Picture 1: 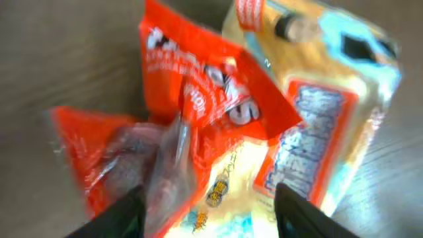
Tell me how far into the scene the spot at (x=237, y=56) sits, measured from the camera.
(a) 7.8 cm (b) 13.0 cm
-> b
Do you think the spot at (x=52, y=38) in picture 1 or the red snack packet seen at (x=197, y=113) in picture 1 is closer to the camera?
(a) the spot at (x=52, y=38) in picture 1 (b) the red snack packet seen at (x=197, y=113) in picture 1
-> b
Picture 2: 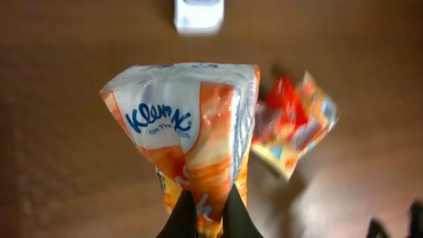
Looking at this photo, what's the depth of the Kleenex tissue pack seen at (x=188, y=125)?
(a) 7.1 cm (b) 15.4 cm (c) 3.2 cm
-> a
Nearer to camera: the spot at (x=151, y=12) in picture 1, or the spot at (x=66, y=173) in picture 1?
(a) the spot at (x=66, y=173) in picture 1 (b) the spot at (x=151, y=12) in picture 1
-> b
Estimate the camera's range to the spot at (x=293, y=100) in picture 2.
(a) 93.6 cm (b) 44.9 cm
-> b
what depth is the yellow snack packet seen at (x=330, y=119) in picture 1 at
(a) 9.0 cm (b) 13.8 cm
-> b
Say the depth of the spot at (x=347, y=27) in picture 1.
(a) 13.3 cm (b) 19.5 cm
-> a
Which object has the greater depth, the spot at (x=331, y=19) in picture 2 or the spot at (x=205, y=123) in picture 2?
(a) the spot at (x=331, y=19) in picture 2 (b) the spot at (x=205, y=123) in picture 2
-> a
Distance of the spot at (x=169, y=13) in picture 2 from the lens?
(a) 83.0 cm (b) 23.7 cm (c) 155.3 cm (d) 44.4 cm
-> d
